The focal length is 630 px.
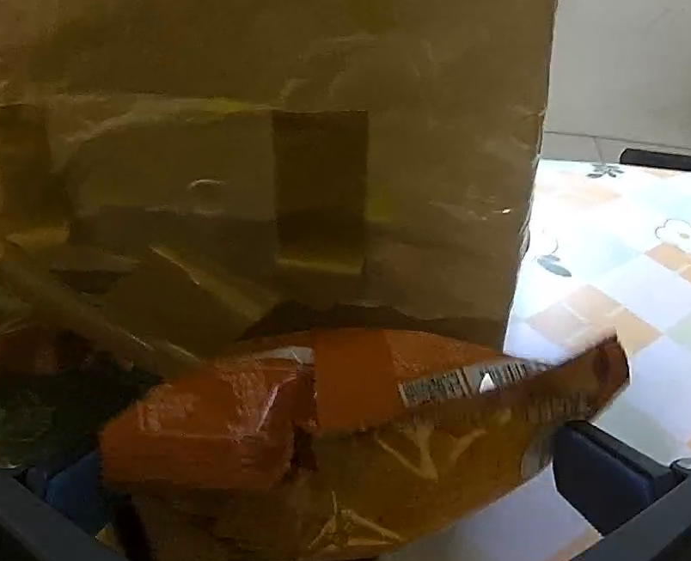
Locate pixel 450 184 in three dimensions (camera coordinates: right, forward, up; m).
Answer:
(0.032, 0.190, 0.029)

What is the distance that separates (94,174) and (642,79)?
1.71 metres

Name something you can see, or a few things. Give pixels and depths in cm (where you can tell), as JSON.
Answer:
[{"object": "brown bag", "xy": [369, 429]}, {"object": "big brown box", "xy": [198, 85], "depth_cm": 18.4}]

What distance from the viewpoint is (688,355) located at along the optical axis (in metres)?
0.31

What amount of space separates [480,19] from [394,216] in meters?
0.07

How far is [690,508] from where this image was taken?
0.07 metres

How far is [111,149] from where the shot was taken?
20.5cm

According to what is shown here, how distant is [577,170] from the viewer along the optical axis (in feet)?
1.57

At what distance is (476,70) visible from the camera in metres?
0.17

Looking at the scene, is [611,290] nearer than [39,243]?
No

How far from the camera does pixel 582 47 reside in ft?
5.10

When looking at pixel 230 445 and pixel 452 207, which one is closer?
pixel 230 445

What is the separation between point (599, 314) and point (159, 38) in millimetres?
272

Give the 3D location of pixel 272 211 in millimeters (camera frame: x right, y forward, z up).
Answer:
(-24, 207, 22)

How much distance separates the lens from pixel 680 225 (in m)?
0.41

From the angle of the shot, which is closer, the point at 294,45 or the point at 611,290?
the point at 294,45

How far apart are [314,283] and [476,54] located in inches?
3.83

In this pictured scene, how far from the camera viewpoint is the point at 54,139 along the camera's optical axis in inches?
8.17
